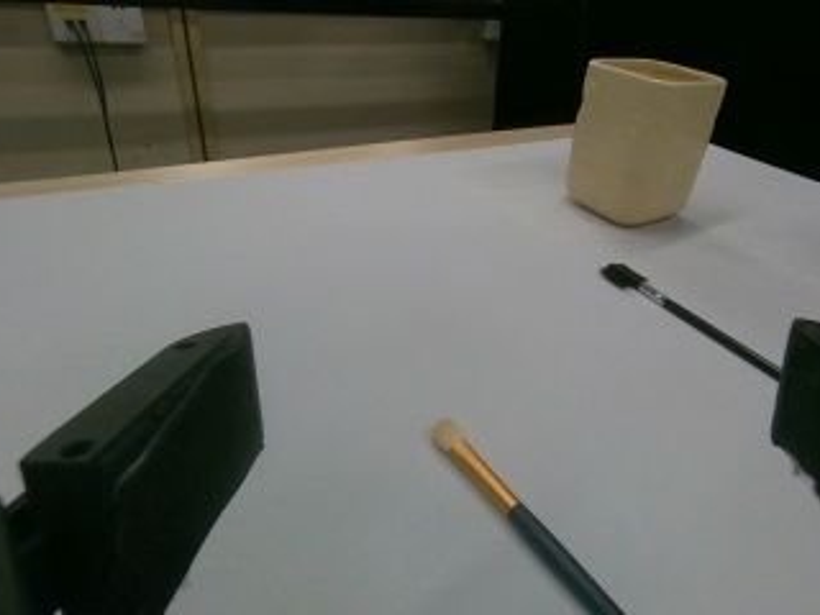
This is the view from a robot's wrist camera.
Before I do anything, I need to know how wide the cup at x=652, y=98 is. Tell me briefly.
Maybe 9.7 centimeters.
how far is it the cup at x=652, y=98 to the brush at x=554, y=554
Tell me briefly.
About 31.4 centimeters.
